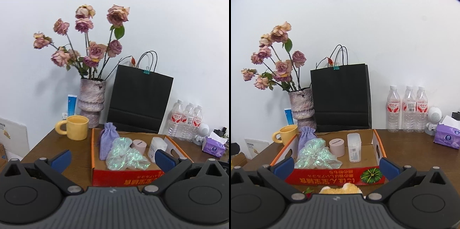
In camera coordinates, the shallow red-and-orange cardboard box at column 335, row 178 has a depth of 31.0 centimeters.
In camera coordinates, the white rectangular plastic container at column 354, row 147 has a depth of 40.1 centimeters.
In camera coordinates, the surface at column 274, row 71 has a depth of 59.7 centimeters.
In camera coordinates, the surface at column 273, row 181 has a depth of 6.0 centimeters.
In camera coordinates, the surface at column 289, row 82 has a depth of 61.2 centimeters.
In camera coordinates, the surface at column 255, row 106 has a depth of 88.2 centimeters.
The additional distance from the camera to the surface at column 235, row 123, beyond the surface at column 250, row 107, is 15.3 centimeters.
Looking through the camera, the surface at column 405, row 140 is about 53.1 centimeters away.
